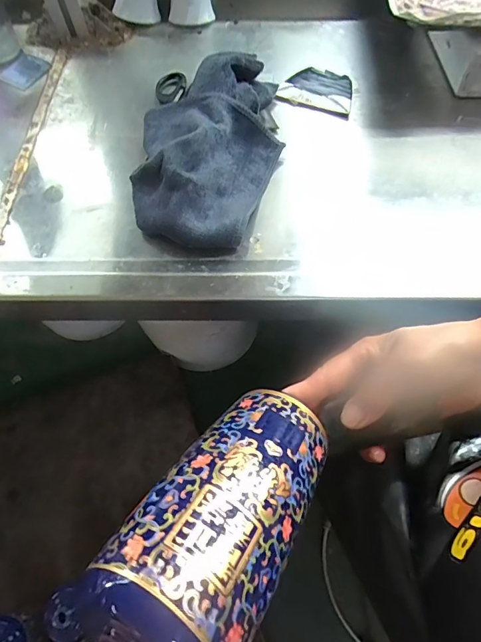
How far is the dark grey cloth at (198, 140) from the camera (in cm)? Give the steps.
Edges: (219, 52), (219, 252)
Physical size: about 19.3 cm
Size in pixels = 252 - 52 = 200 px
Focal length: about 410 px
Distance from the camera = focal length * physical size / size in pixels = 410 * 19.3 / 200 = 39.6 cm
